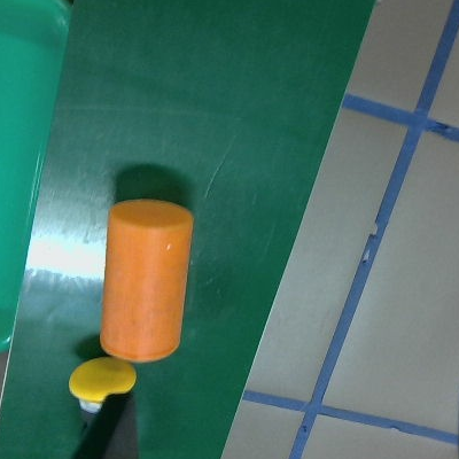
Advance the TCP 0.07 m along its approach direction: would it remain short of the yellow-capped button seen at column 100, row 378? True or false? True.
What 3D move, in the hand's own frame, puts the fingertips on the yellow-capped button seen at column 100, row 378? Left by 10.8 cm, down by 6.1 cm, forward by 15.8 cm.
